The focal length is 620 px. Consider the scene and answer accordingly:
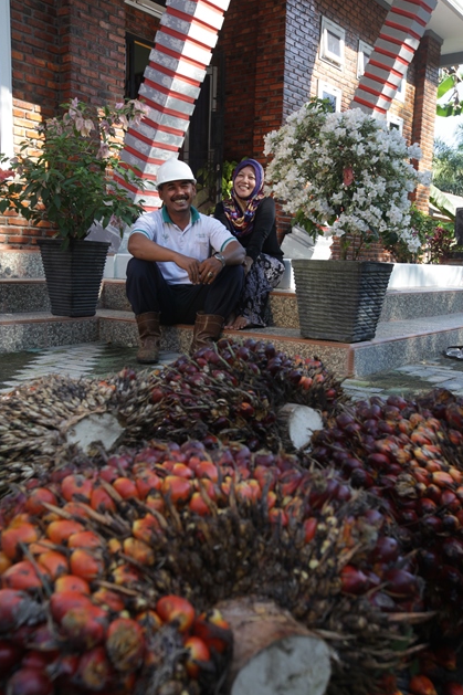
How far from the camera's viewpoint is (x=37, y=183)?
5.26 metres

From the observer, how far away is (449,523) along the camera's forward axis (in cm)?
106

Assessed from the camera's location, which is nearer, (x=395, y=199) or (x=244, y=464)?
(x=244, y=464)

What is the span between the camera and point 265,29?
9529mm

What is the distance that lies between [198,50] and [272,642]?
23.4 ft

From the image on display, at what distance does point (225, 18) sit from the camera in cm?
1022

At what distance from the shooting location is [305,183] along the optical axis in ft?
13.6

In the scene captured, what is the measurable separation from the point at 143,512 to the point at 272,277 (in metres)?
4.65

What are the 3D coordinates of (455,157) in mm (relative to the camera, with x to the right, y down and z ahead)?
(16741, -14183, 46481)

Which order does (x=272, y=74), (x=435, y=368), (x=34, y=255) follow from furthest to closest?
1. (x=272, y=74)
2. (x=34, y=255)
3. (x=435, y=368)

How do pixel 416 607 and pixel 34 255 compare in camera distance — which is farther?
pixel 34 255

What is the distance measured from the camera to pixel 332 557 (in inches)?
31.0

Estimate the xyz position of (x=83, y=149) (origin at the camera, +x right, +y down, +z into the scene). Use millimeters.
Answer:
(-1303, -1741, 5476)

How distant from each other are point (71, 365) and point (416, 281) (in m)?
6.22

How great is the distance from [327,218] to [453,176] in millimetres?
45066

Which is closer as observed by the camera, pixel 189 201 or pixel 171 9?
pixel 189 201

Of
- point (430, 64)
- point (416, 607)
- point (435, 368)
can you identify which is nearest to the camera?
point (416, 607)

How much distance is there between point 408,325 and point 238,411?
4742mm

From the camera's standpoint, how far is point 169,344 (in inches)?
203

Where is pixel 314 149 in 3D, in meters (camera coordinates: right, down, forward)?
(0.54, -1.29, 4.06)

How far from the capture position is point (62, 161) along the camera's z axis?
5.31 meters

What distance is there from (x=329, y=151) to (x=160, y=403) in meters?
2.87

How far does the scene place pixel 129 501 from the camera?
0.86 m
